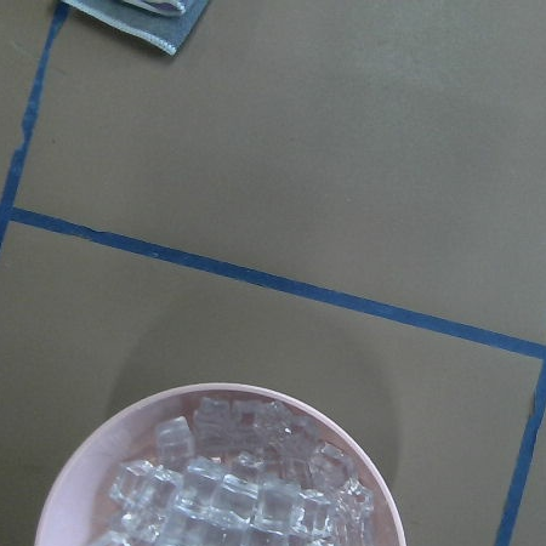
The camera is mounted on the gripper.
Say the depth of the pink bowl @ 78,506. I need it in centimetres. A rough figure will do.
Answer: 33 centimetres.
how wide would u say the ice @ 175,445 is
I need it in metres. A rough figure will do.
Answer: 0.02 metres.
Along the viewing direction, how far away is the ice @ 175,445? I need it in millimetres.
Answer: 354 millimetres.
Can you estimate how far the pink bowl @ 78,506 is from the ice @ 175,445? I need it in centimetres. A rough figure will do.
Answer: 6 centimetres.
